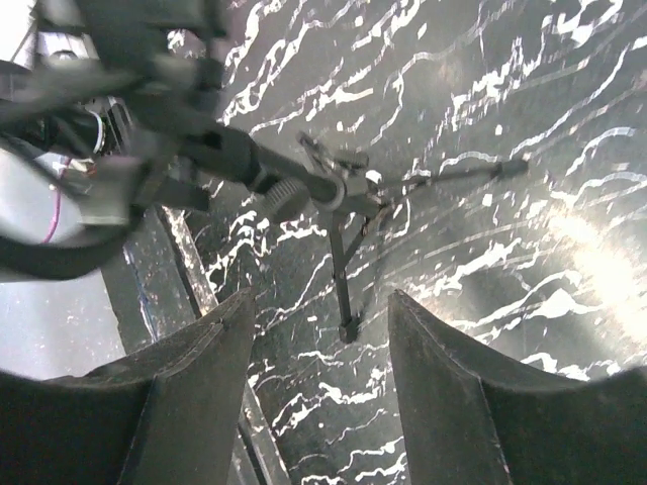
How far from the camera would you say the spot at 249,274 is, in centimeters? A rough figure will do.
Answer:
37cm
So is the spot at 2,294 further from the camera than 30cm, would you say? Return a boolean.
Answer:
True
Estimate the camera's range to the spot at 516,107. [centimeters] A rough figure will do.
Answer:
27cm
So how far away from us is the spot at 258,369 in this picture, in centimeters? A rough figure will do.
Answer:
36cm
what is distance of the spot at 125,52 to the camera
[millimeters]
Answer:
118mm
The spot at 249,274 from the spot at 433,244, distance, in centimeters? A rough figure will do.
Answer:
17cm
